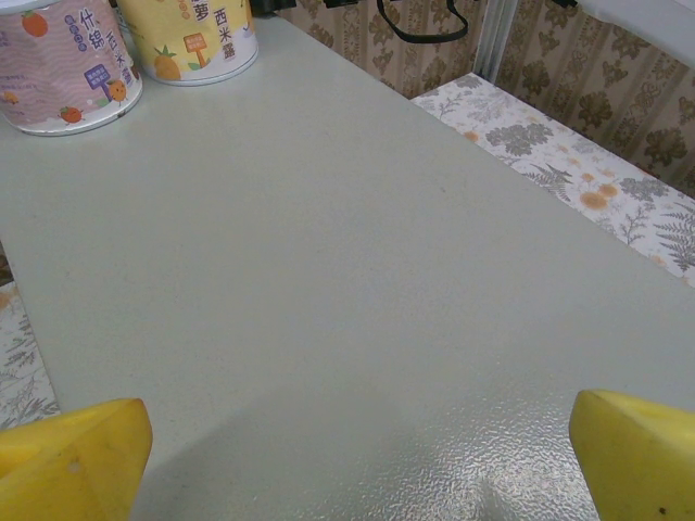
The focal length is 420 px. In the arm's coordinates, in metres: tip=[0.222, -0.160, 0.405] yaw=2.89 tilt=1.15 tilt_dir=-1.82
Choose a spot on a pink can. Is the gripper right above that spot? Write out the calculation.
Pink can: at (65, 65)
Where the gripper would land: (358, 465)
Error right in the image ≈ -0.139 m
Error up in the image ≈ 0.169 m
Image right, in the arm's axes = (cos(yaw), sin(yaw)) = (cos(2.89), sin(2.89)) = (-0.969, 0.249)
Image up, in the arm's axes = (-sin(yaw), cos(yaw)) = (-0.249, -0.969)
Move = error right × image right + error up × image up = -0.139 × (-0.969, 0.249) + 0.169 × (-0.249, -0.969) = (0.093, -0.198) m
New position = tip + move = (0.222, -0.160) + (0.093, -0.198) = (0.315, -0.358) m
Distance to move = √(0.093² + (-0.198)²) = 0.219 m
Lined up (within 0.02 m)? 0.219 ≥ 0.02, so no
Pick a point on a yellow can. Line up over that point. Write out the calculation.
Yellow can: at (196, 38)
Where the gripper would land: (358, 465)
Error right in the image ≈ -0.088 m
Error up in the image ≈ 0.212 m
Image right, in the arm's axes = (cos(yaw), sin(yaw)) = (cos(2.89), sin(2.89)) = (-0.969, 0.249)
Image up, in the arm's axes = (-sin(yaw), cos(yaw)) = (-0.249, -0.969)
Move = error right × image right + error up × image up = -0.088 × (-0.969, 0.249) + 0.212 × (-0.249, -0.969) = (0.032, -0.227) m
New position = tip + move = (0.222, -0.160) + (0.032, -0.227) = (0.254, -0.387) m
Distance to move = √(0.032² + (-0.227)²) = 0.229 m
Lined up before the move (within 0.02 m)? 0.229 ≥ 0.02, so no
